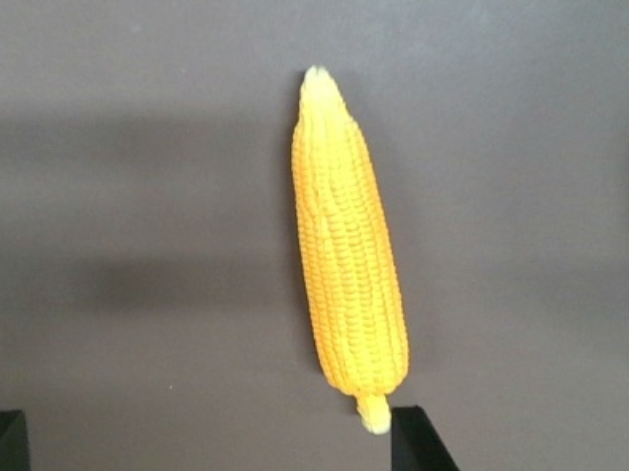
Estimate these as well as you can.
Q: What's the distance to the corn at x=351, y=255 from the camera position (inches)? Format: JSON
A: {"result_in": 12.4}
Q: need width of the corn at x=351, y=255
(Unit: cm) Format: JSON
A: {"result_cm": 4.8}
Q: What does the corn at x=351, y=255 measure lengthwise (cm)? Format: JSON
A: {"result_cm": 20.8}
